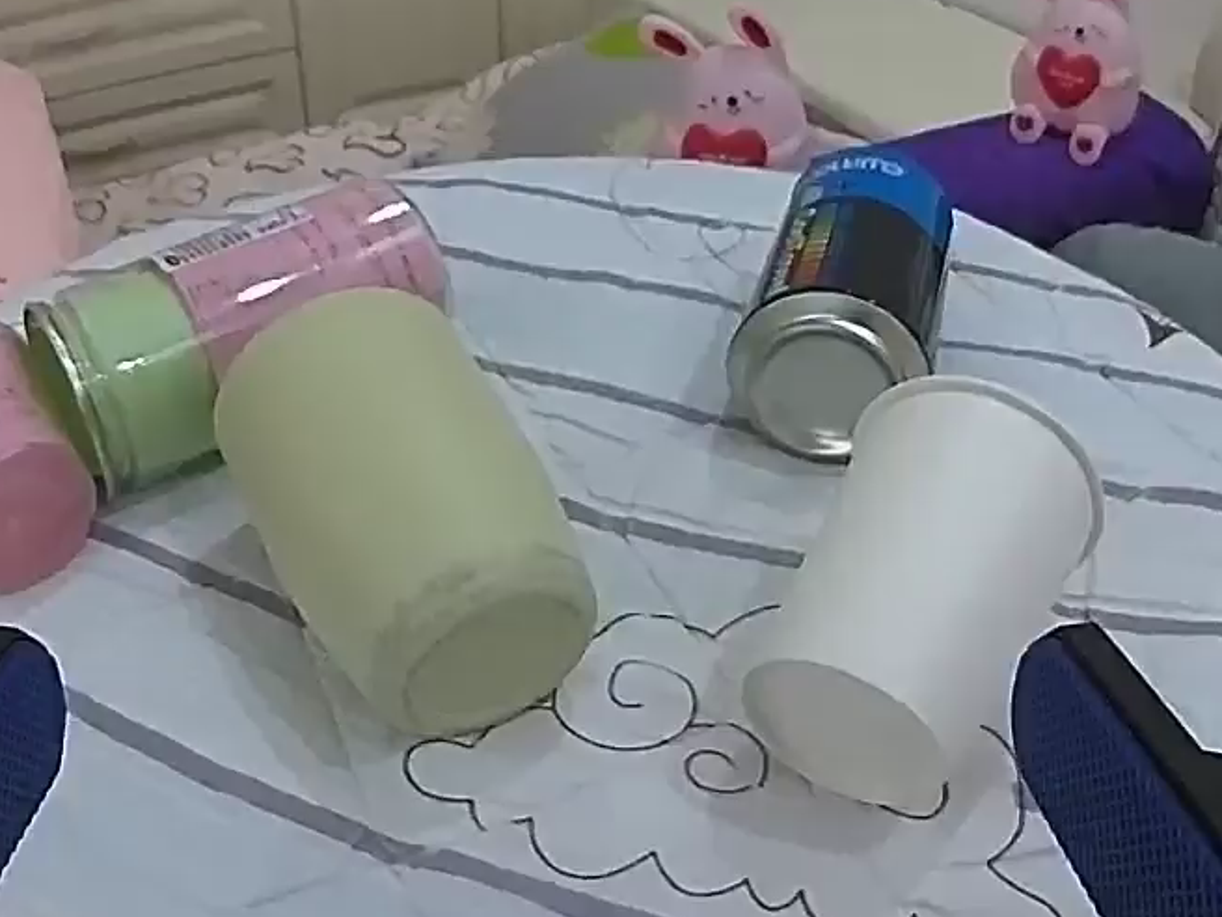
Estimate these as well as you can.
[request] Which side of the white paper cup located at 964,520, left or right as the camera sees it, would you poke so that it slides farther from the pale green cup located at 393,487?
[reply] Left.
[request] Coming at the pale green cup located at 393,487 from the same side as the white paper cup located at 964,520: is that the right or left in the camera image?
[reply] Right.
